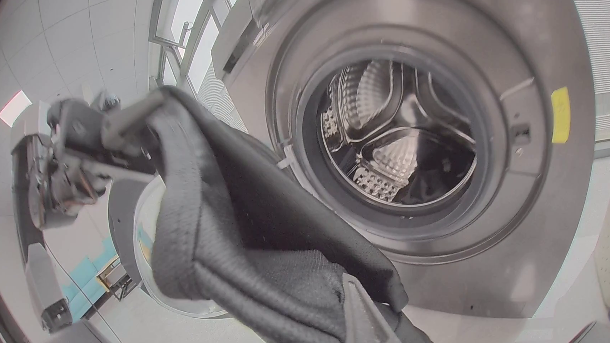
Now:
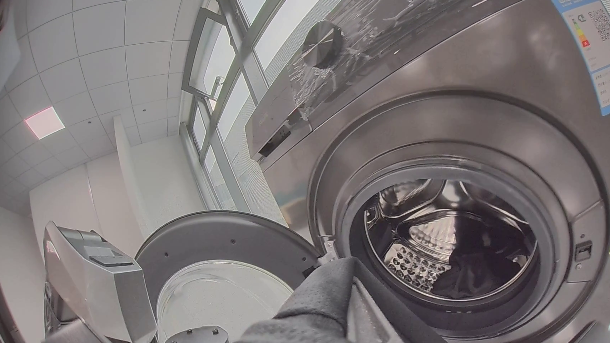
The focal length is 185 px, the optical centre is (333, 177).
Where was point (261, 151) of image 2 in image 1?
[224, 68]
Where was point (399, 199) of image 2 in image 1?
[362, 122]
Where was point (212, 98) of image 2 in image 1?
[181, 46]
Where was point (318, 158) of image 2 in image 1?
[272, 60]
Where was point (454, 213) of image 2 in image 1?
[411, 133]
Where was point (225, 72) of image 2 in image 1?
[194, 17]
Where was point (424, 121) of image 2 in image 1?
[354, 10]
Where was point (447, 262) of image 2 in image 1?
[406, 182]
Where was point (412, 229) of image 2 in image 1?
[374, 152]
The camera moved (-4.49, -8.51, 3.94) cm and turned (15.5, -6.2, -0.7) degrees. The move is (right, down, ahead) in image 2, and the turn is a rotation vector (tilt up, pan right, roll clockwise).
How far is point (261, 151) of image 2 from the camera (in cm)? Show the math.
Same point in image 1: (224, 68)
Lens distortion: too large to triangulate
Depth by eye ~ 35.9 cm
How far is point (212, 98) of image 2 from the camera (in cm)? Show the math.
Same point in image 1: (181, 46)
Lens distortion: too large to triangulate
Depth by eye ~ 210.4 cm
